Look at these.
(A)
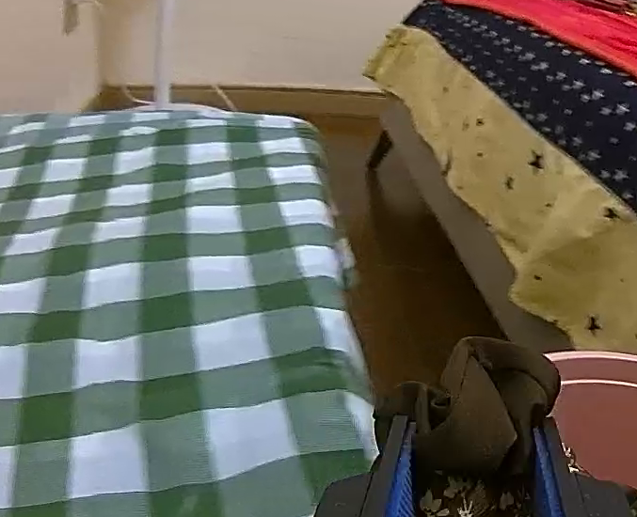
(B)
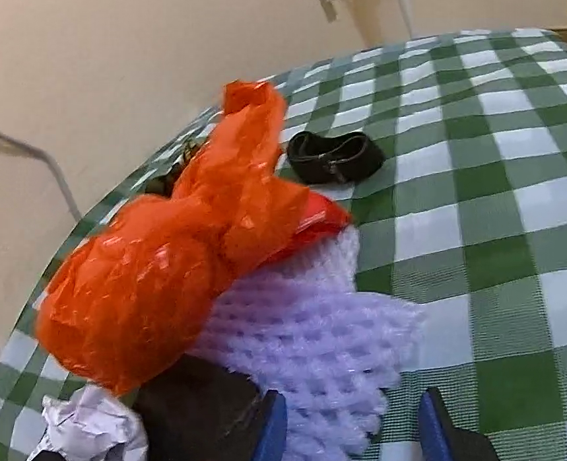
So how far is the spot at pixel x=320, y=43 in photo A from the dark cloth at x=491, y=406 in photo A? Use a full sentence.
From the spot at pixel x=320, y=43 in photo A to the dark cloth at x=491, y=406 in photo A it is 5.0 feet.
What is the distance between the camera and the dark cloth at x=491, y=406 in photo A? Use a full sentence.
The dark cloth at x=491, y=406 in photo A has a depth from the camera of 0.3 feet.
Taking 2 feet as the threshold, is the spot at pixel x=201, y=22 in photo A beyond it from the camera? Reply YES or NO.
YES
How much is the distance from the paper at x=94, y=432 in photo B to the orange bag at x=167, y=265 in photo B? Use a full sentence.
As the crow flies, the paper at x=94, y=432 in photo B to the orange bag at x=167, y=265 in photo B is 0.2 feet.
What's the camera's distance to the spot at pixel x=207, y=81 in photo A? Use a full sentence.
The photo places the spot at pixel x=207, y=81 in photo A at a depth of 4.9 feet.
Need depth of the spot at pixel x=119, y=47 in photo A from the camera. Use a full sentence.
The spot at pixel x=119, y=47 in photo A appears at a camera distance of 4.6 feet.
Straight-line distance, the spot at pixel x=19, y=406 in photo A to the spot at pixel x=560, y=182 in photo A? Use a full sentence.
Between the spot at pixel x=19, y=406 in photo A and the spot at pixel x=560, y=182 in photo A, the distance is 1.5 feet.
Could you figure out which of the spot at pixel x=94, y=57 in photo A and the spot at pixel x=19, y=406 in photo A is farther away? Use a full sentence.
Given the spot at pixel x=94, y=57 in photo A and the spot at pixel x=19, y=406 in photo A, the farther one from the lens is the spot at pixel x=94, y=57 in photo A.
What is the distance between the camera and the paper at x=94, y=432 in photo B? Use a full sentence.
The paper at x=94, y=432 in photo B lies at roughly 0.4 feet from the camera.
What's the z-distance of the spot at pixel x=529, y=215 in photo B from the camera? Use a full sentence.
In camera coordinates, the spot at pixel x=529, y=215 in photo B has a depth of 0.5 feet.
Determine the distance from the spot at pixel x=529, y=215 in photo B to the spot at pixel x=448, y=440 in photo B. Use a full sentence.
The direct distance between the spot at pixel x=529, y=215 in photo B and the spot at pixel x=448, y=440 in photo B works out to 0.4 feet.
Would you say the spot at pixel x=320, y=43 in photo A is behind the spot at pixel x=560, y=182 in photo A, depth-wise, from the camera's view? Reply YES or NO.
YES
